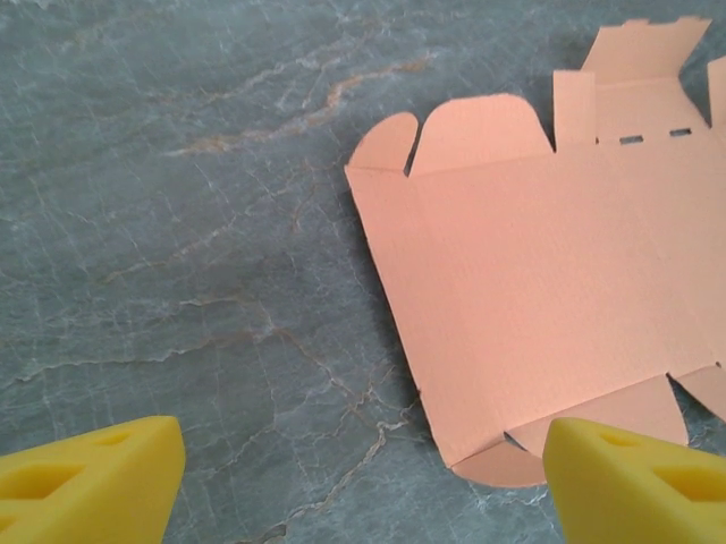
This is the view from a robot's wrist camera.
Q: Tell me the distance from the camera to the surface at column 457, row 236. A rough figure will do.
A: 24cm
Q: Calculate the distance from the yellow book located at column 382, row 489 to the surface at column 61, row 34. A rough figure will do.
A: No yellow book visible
